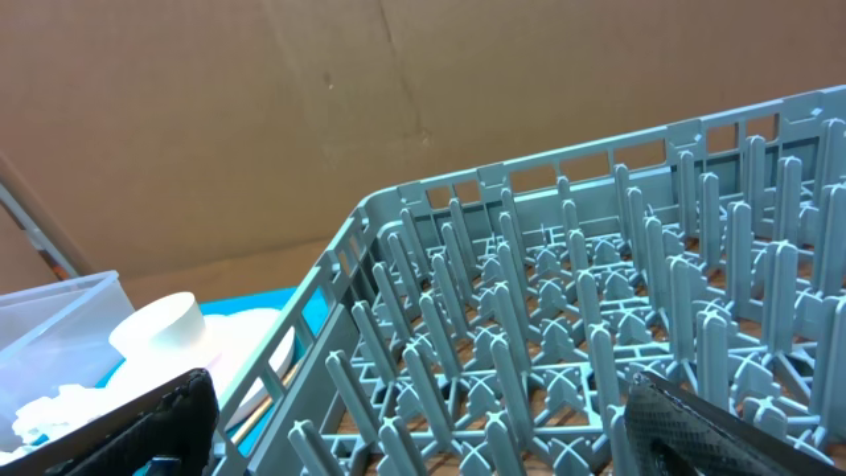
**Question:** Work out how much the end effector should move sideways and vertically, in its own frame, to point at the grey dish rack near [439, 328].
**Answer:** Go 1 cm right and 12 cm down.

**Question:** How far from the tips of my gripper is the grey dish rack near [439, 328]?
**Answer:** 22 cm, roughly.

